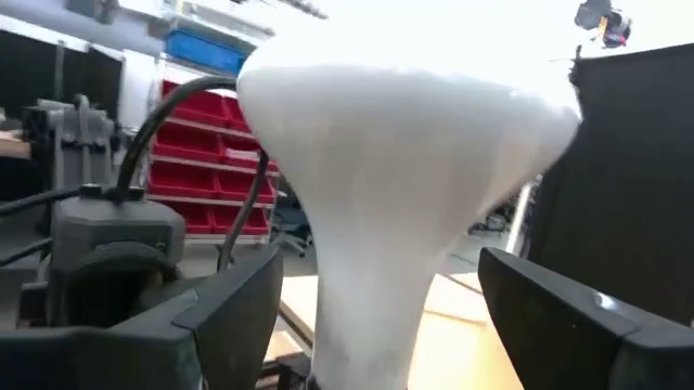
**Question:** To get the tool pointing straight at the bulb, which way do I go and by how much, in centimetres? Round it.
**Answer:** right by 0; up by 4

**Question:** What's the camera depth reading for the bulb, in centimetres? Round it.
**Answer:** 7

